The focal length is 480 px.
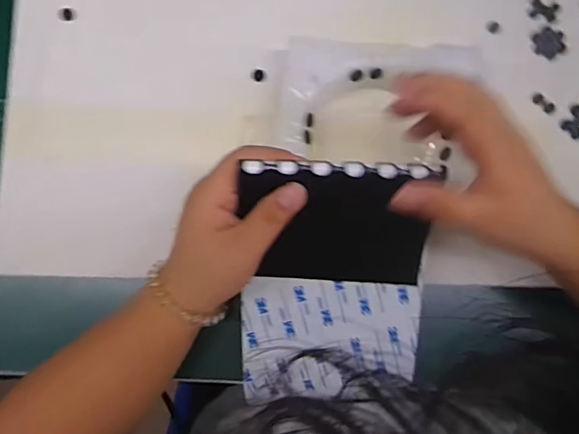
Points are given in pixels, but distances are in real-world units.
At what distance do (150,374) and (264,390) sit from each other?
8.2 cm

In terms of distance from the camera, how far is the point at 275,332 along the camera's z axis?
337 millimetres

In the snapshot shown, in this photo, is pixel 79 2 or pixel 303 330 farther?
pixel 79 2

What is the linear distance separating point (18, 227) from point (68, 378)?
0.119m

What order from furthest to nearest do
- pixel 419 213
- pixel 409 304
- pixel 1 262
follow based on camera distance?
1. pixel 1 262
2. pixel 409 304
3. pixel 419 213

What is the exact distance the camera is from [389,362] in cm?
34.0

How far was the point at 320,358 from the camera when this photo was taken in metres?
0.343

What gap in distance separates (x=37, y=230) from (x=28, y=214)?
0.014m

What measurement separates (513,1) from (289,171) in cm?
27.4

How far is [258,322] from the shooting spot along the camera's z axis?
0.335 metres

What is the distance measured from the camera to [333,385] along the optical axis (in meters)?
0.350

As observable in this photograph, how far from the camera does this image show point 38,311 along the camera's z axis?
1.207 ft

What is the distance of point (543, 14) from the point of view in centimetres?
39.1

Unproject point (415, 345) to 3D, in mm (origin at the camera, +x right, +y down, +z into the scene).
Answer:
(90, 91, 335)

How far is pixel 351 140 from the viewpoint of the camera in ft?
1.244

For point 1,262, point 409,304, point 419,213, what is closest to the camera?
point 419,213

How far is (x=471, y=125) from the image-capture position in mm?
255

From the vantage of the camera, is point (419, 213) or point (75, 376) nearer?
point (419, 213)

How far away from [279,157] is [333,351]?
15.1 centimetres

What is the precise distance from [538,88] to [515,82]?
1.9cm

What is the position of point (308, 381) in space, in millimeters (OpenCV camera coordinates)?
(14, 121, 350)

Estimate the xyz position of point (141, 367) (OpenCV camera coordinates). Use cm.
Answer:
(-10.3, 10.6, 33.9)

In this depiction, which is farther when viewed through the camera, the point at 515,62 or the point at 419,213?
the point at 515,62
